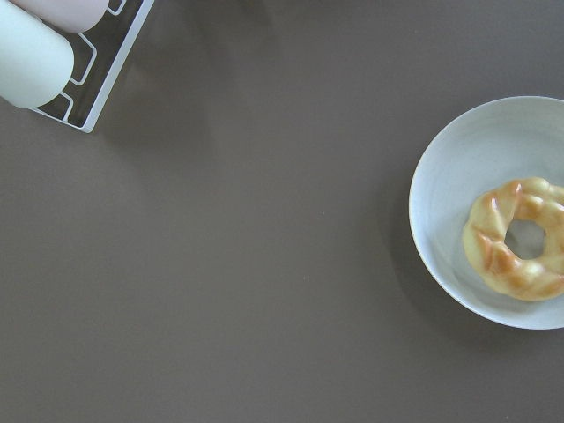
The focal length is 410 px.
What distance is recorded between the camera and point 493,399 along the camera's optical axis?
13.64 inches

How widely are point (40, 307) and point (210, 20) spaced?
0.340 meters

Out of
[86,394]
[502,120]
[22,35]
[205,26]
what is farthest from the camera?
[205,26]

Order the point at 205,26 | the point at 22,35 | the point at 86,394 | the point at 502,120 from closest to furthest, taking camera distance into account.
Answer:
the point at 22,35, the point at 502,120, the point at 86,394, the point at 205,26

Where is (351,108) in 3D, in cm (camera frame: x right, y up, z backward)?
(6.6, 10.2, -39.6)

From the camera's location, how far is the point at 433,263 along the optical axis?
353 mm

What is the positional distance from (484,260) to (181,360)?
28.4cm

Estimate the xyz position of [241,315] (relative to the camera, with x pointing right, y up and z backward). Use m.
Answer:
(-0.039, -0.095, -0.384)

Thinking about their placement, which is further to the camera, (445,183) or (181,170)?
(181,170)

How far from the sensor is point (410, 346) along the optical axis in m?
0.361

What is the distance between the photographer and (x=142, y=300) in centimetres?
39.8

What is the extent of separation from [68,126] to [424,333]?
409mm

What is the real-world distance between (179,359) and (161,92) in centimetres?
26.7

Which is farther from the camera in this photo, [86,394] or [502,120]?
[86,394]

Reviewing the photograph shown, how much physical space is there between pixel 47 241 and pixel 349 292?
308mm

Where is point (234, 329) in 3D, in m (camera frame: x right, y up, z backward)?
(-0.044, -0.108, -0.383)

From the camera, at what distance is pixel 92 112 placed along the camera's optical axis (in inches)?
16.66

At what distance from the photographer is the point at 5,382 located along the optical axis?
405mm

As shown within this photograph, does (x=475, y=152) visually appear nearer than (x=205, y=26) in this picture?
Yes

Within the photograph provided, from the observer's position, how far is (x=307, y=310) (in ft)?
1.235

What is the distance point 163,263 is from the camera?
0.400 meters

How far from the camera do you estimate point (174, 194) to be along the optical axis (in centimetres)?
40.8
